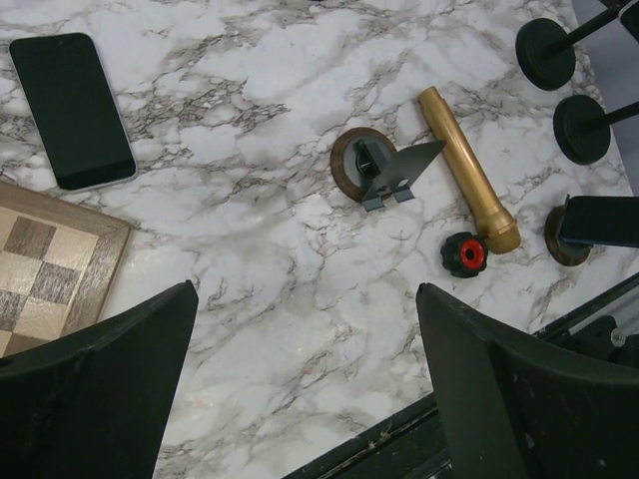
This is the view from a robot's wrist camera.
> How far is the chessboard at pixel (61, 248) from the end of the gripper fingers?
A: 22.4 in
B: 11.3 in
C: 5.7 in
B
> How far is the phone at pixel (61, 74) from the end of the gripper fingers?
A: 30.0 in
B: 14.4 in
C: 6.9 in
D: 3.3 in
B
